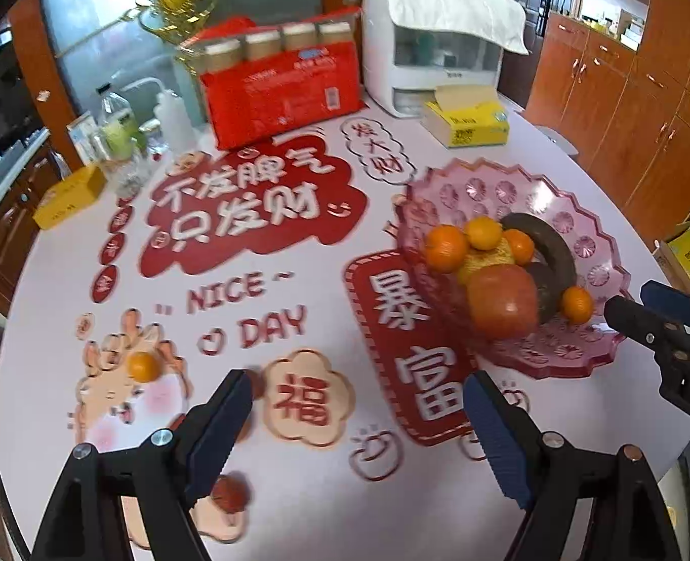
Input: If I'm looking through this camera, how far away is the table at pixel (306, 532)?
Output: The estimated depth of the table at pixel (306, 532) from the camera is 18.9 cm.
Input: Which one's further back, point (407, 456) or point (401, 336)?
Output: Ranking point (407, 456) and point (401, 336) by depth, the farther comes out as point (401, 336).
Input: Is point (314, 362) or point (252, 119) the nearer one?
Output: In this photo, of point (314, 362) and point (252, 119), the one closer to the camera is point (314, 362).
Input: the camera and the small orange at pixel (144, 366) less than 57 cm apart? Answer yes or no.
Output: yes
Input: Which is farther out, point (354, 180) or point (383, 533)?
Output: Comparing how far point (354, 180) and point (383, 533) are from the camera, the farther is point (354, 180).
